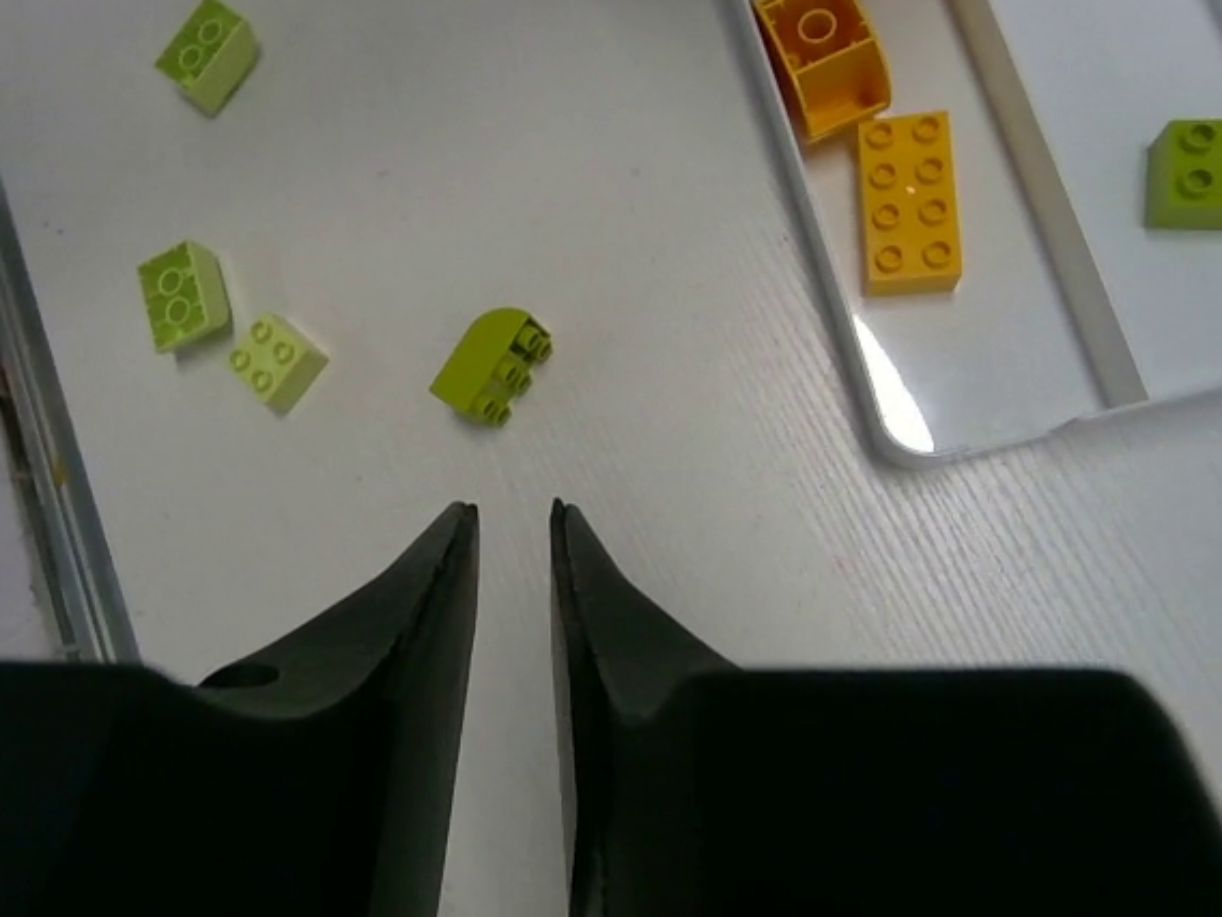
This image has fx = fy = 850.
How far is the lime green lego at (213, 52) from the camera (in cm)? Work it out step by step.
Real size ≈ 4.6 cm
Endpoints: (184, 91), (240, 17)
Size in the image = sqrt((240 - 184)^2 + (91 - 17)^2) = 93 px
Depth = focal length * real size / size in the image = 850 * 4.6 / 93 = 42.0 cm
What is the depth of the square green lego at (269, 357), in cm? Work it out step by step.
Real size ≈ 3.6 cm
Endpoints: (247, 337), (306, 389)
Size in the image = sqrt((306 - 247)^2 + (389 - 337)^2) = 79 px
Depth = focal length * real size / size in the image = 850 * 3.6 / 79 = 38.7 cm
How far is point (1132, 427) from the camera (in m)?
0.29
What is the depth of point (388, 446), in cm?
37.2
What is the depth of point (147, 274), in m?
0.40
